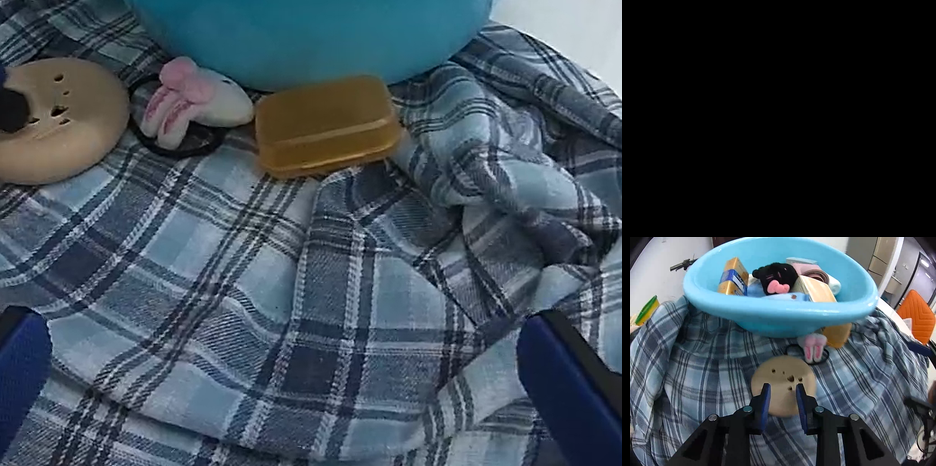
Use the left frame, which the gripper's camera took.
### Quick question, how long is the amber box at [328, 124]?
About 6.0 cm.

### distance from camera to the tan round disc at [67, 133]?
About 22.9 cm.

